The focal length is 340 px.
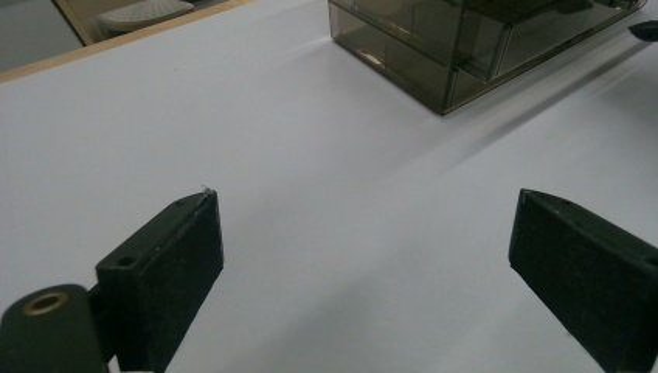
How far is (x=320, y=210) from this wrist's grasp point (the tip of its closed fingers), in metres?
0.069

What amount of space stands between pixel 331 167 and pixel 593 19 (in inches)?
8.87

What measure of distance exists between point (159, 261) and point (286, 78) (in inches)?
8.64

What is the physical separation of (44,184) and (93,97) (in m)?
0.091

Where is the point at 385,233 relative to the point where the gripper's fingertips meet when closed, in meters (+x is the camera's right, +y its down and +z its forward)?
(0.019, 0.016, 0.055)

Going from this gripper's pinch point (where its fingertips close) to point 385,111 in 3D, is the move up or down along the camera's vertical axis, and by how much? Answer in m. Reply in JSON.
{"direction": "up", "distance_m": 0.059}

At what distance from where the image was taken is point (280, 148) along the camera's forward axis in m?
0.214

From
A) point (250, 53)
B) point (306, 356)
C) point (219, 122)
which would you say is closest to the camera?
point (306, 356)

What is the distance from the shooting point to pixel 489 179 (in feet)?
0.608

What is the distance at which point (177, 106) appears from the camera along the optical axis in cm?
25.1

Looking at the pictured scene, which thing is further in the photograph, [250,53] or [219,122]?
[250,53]

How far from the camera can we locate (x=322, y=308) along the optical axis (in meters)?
0.148

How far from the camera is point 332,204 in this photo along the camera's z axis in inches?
7.21

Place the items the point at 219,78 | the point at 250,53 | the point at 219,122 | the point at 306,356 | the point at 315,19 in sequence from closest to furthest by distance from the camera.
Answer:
the point at 306,356, the point at 219,122, the point at 219,78, the point at 250,53, the point at 315,19

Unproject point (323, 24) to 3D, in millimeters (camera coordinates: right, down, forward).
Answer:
(-5, -152, 315)

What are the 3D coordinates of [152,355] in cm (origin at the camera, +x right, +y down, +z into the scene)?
(-3.4, 3.3, 6.5)

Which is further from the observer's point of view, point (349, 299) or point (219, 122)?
point (219, 122)

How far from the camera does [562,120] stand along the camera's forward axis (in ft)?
0.689

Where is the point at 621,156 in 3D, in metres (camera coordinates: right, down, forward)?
(0.165, -0.017, 0.189)

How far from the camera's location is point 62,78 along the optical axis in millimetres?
291

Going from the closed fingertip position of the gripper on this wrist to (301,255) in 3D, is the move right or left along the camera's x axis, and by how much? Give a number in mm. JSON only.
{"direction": "left", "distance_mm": 23}

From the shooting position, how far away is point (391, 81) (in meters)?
0.249

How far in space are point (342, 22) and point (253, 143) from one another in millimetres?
127

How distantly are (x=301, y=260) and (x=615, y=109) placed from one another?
218 millimetres

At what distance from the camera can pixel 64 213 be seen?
194 millimetres

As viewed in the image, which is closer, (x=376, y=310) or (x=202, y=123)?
(x=376, y=310)

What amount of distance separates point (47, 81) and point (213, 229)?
1.015 feet
